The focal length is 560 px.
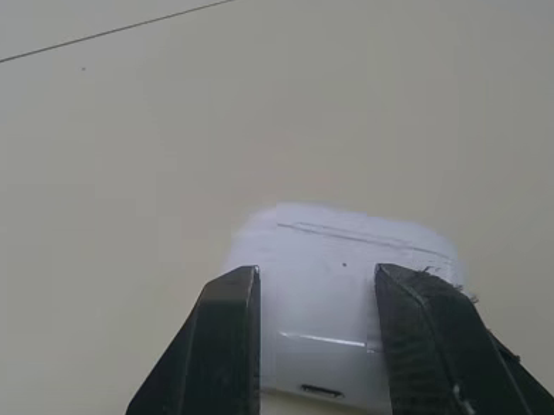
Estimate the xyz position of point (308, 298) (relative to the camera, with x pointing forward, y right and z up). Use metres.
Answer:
(0.102, 0.006, -0.017)

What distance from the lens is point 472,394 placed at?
0.062m

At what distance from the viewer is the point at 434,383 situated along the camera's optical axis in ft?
0.218

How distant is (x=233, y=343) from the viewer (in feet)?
0.230

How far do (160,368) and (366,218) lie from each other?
6.3 cm

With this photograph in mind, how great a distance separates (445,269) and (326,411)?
1.38 inches

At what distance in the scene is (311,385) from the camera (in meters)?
0.100

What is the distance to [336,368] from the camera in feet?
0.319

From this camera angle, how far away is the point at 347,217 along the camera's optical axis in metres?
0.119

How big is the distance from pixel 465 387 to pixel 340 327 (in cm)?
3.7

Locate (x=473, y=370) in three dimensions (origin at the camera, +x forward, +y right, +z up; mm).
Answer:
(65, 23, -19)

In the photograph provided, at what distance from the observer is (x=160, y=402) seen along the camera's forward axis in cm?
6.5

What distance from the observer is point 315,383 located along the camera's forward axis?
0.099m

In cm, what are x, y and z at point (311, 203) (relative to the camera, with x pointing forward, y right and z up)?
(13.5, 0.8, 0.1)

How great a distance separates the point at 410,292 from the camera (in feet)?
0.263
